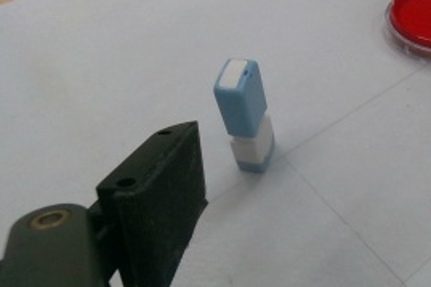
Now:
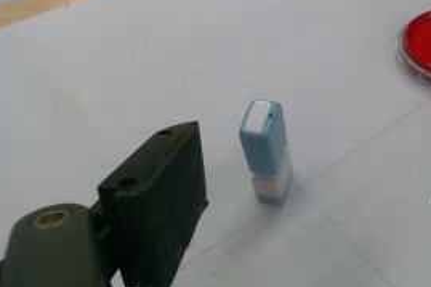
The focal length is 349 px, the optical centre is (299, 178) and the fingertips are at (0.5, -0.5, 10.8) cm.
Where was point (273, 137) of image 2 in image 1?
[248, 94]
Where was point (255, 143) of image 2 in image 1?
[231, 101]
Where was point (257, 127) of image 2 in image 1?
[231, 83]
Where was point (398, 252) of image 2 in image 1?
[380, 217]
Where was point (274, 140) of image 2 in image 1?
[250, 98]
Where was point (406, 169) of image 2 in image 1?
[390, 138]
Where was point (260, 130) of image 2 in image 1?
[235, 87]
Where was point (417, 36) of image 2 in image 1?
[403, 10]
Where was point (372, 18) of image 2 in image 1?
out of view
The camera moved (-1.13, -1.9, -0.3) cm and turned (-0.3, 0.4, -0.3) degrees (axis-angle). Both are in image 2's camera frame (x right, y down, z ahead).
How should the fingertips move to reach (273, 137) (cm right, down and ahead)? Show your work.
In image 1: (248, 94)
Lens distortion: small
Corrected for the turn = (248, 94) rotated by (0.3, -0.4, 0.3) degrees = (246, 92)
Disparity in y = 92 − 137 = -45 px
Pixels from centre = 92 − 178 = -86 px
Depth = (focal length × move down − pixels from centre × move ahead) / disparity = (349 × (-1.9) − (-86) × (-0.3)) / (-45) = (-663.1 − 25.8) / (-45) = -688.9 / (-45) = 15.3 cm
Right of the camera = (x − centre x) × depth / focal length = (273 − 299) × 15.3 / 349 = -1.1 cm
Down from the camera = (y − centre y) × depth / focal length = (137 − 178) × 15.3 / 349 = -1.8 cm
From the fingertips = (right, down, depth) − fingertips = (-1.1, -1.8, 15.3) − (0.5, -0.5, 10.8) = (-1.6, -1.3, 4.5) cm
Between the fingers? no
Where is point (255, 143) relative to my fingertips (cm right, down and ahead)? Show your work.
In image 1: (231, 101)
Lens distortion: small
Corrected for the turn = (231, 101) rotated by (0.3, -0.4, 0.3) degrees = (229, 99)
Disparity in y = 99 − 143 = -44 px
Pixels from centre = 99 − 178 = -79 px
Depth = (focal length × move down − pixels from centre × move ahead) / disparity = (349 × (-1.9) − (-79) × (-0.3)) / (-44) = (-663.1 − 23.7) / (-44) = -686.8 / (-44) = 15.6 cm
Right of the camera = (x − centre x) × depth / focal length = (255 − 299) × 15.6 / 349 = -2.0 cm
Down from the camera = (y − centre y) × depth / focal length = (143 − 178) × 15.6 / 349 = -1.6 cm
From the fingertips = (right, down, depth) − fingertips = (-2.0, -1.6, 15.6) − (0.5, -0.5, 10.8) = (-2.5, -1.1, 4.8) cm
Between the fingers? no
